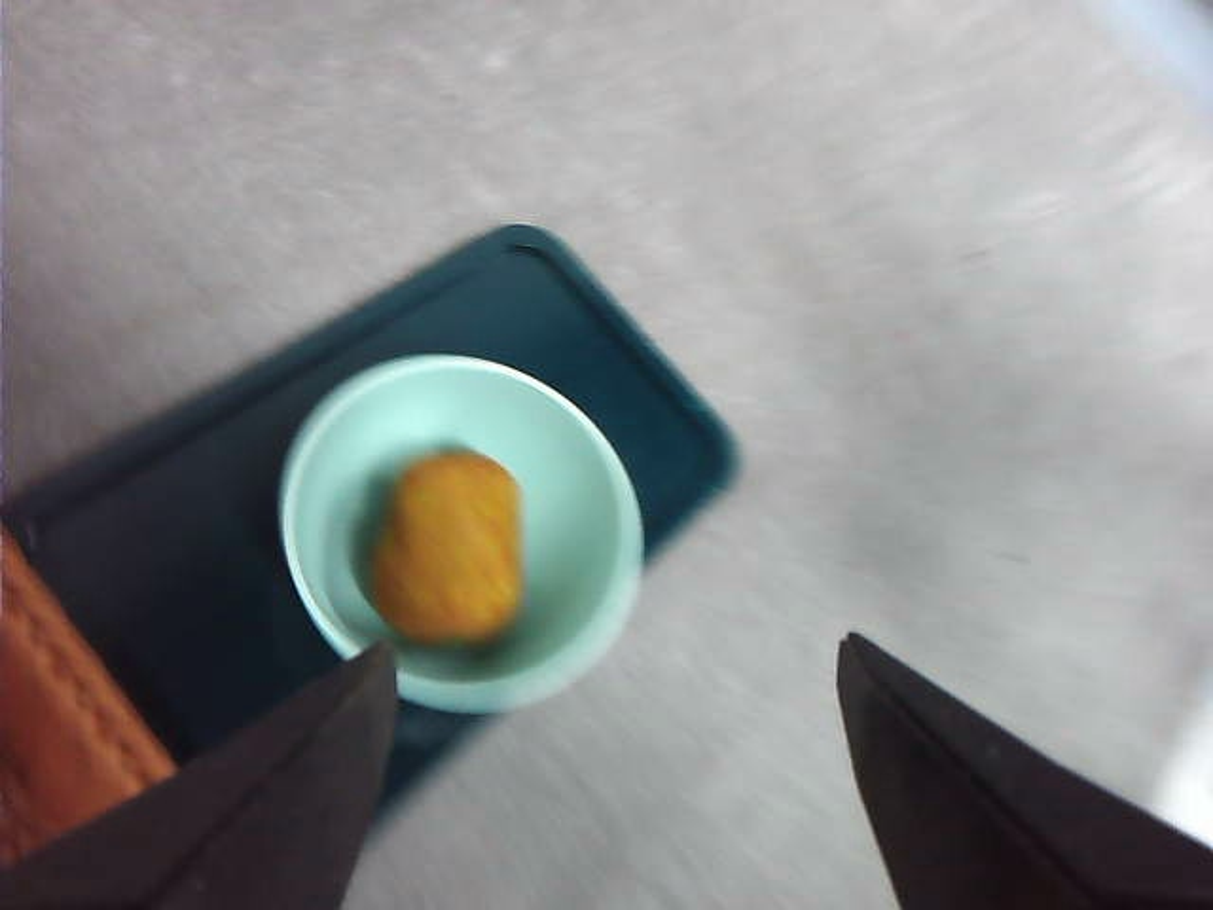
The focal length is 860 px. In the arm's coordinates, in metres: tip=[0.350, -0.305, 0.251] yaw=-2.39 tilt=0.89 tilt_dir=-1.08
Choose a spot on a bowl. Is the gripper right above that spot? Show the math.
Bowl: pixel (410, 408)
Going straight down, the gripper lands at: (436, 816)
Error right in the picture ≈ -0.029 m
Error up in the picture ≈ 0.141 m
Picture right, in the arm's axes = (cos(yaw), sin(yaw)) = (cos(-2.39), sin(-2.39)) = (-0.731, -0.683)
Picture up, in the arm's axes = (-sin(yaw), cos(yaw)) = (0.683, -0.731)
Move = error right × picture right + error up × picture up = -0.029 × (-0.731, -0.683) + 0.141 × (0.683, -0.731) = (0.118, -0.083) m
Target = tip + move = (0.350, -0.305) + (0.118, -0.083) = (0.468, -0.388) m
Distance to move = √(0.118² + (-0.083)²) = 0.144 m
Lined up (within 0.02 m)? 0.144 ≥ 0.02, so no
